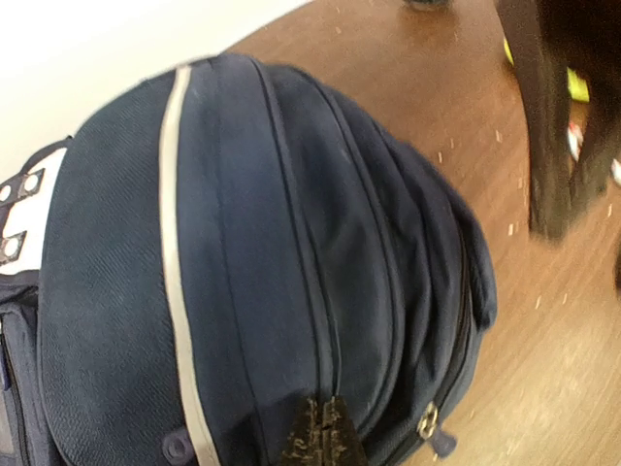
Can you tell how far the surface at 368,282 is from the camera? About 13cm
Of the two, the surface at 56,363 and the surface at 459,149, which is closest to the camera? The surface at 56,363
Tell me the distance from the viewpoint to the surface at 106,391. About 11cm
